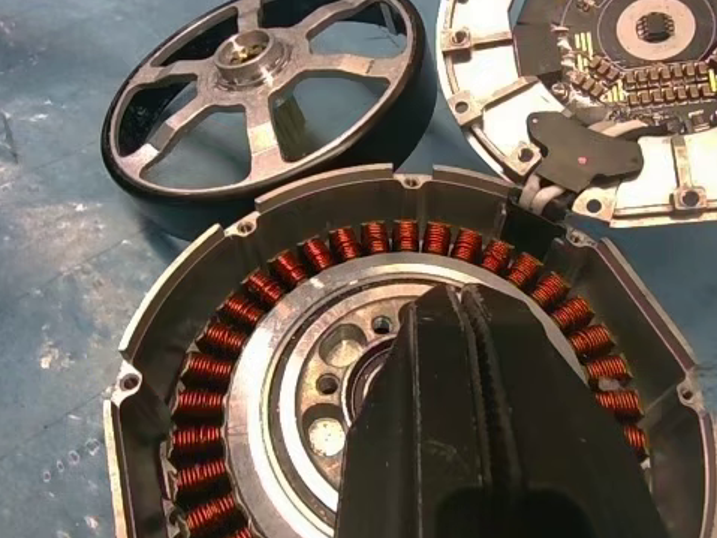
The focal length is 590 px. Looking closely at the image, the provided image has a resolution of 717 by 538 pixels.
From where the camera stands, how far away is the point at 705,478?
9.0cm

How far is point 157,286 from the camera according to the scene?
0.107m

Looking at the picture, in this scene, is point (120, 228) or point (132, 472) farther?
point (120, 228)

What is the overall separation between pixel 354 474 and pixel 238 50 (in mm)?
117

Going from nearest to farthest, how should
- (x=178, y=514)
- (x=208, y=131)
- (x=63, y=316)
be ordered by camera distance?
(x=178, y=514), (x=63, y=316), (x=208, y=131)

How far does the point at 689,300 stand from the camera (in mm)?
141

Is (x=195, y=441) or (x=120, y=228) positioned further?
(x=120, y=228)

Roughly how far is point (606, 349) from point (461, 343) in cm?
4.4

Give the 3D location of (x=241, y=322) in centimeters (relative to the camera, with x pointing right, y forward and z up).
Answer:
(-2.2, 11.3, -1.0)

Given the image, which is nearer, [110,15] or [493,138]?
[493,138]

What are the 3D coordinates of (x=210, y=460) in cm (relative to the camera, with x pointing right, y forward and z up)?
(-2.5, 10.2, -3.2)

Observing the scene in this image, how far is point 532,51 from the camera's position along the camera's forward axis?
12.8 cm

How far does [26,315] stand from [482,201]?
11.0 centimetres

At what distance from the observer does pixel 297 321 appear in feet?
0.366

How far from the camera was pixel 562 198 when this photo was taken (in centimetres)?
11.4

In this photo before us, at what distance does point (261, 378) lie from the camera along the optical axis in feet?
0.351

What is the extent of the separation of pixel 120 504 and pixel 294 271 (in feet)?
0.163

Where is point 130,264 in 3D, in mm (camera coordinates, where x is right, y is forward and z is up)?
(-57, 152, 1)

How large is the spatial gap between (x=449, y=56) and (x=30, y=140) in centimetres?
12.4

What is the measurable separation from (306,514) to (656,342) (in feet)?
0.220

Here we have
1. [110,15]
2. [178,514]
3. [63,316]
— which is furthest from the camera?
[110,15]

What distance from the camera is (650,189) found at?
0.112 meters

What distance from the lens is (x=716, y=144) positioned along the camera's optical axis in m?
0.110
